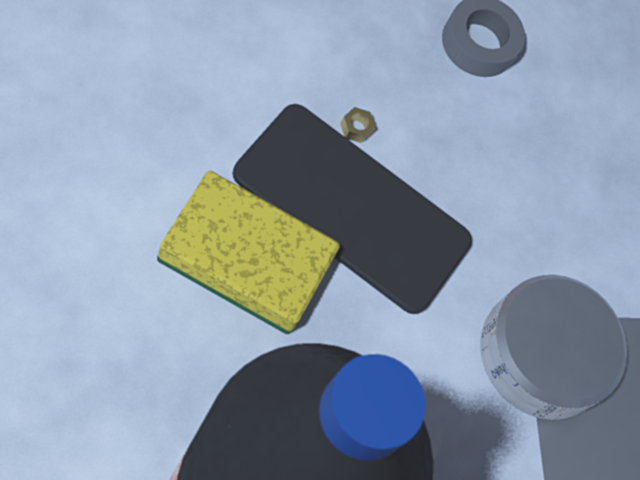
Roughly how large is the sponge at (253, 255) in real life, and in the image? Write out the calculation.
Actual size: about 9.2 cm
Edges: (180, 213), (315, 290)
Size in the image = sqrt((315 - 180)^2 + (290 - 213)^2) = 155 px
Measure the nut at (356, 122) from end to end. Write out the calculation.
Actual size: about 2.0 cm
Edges: (347, 113), (369, 135)
Size in the image = sqrt((369 - 347)^2 + (135 - 113)^2) = 31 px
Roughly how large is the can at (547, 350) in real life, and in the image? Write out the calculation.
Actual size: about 8.8 cm
Edges: (494, 386), (611, 308)
Size in the image = sqrt((611 - 494)^2 + (386 - 308)^2) = 141 px
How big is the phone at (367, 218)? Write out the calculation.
Actual size: about 14.9 cm
Edges: (258, 137), (447, 278)
Size in the image = sqrt((447 - 258)^2 + (278 - 137)^2) = 236 px
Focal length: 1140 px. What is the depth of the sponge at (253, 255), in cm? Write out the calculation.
Depth = focal length * actual size / size in the image = 1140 * 9.2 / 155 = 67.7 cm
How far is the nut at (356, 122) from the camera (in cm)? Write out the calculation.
Depth = focal length * actual size / size in the image = 1140 * 2.0 / 31 = 73.5 cm
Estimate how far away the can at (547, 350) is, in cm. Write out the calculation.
Depth = focal length * actual size / size in the image = 1140 * 8.8 / 141 = 71.1 cm
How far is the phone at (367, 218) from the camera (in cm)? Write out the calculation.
Depth = focal length * actual size / size in the image = 1140 * 14.9 / 236 = 72.0 cm
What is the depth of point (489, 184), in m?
0.762
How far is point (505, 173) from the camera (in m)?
0.768
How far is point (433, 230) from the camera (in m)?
0.729
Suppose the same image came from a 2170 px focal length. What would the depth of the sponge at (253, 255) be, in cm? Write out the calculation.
Depth = focal length * actual size / size in the image = 2170 * 9.2 / 155 = 128.8 cm
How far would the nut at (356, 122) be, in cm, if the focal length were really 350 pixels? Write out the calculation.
Depth = focal length * actual size / size in the image = 350 * 2.0 / 31 = 22.6 cm
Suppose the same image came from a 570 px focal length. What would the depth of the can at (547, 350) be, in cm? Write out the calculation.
Depth = focal length * actual size / size in the image = 570 * 8.8 / 141 = 35.6 cm
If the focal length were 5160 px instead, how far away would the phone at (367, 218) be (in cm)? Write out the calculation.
Depth = focal length * actual size / size in the image = 5160 * 14.9 / 236 = 325.8 cm
